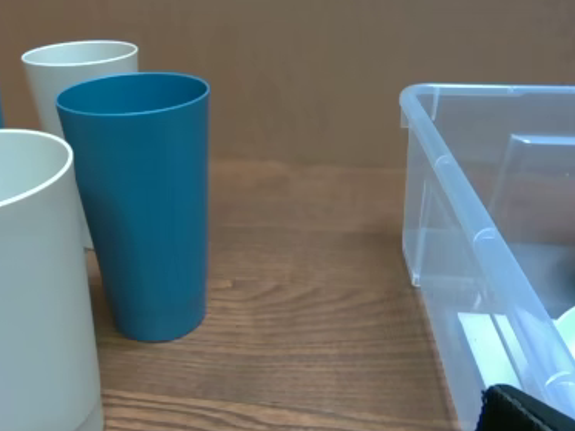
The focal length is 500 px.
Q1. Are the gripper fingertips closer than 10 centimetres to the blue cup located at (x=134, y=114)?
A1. No

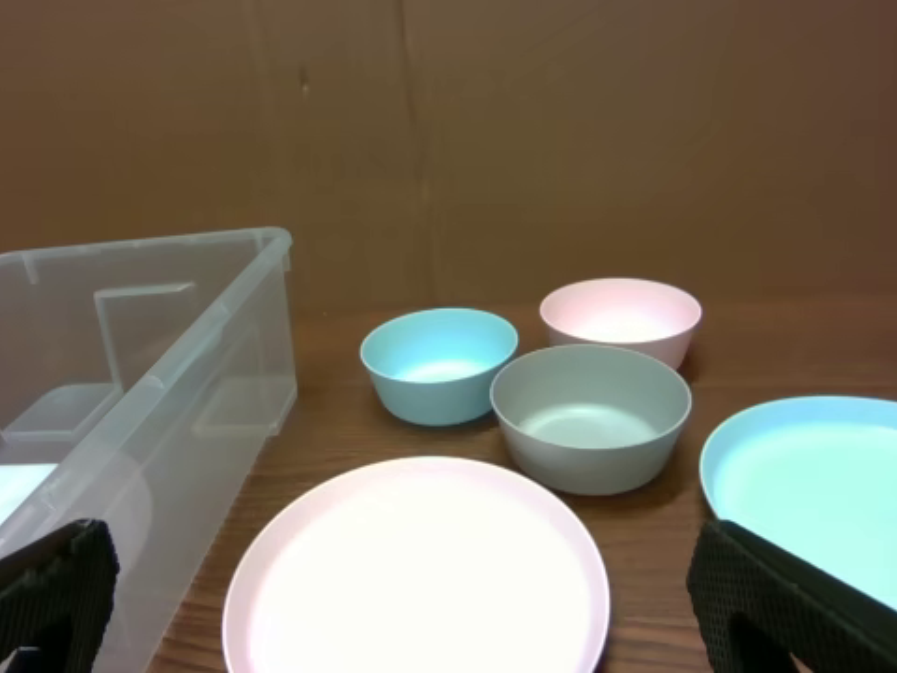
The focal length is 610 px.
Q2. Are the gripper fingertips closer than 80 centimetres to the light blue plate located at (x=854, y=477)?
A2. Yes

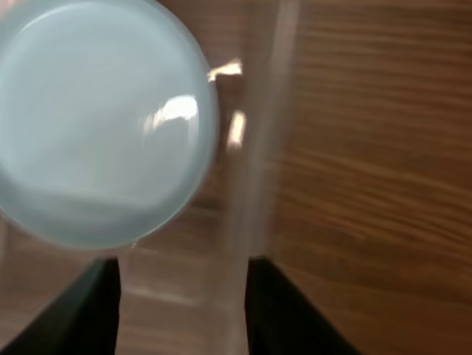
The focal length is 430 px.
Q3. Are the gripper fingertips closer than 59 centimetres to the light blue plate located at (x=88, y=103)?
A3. Yes

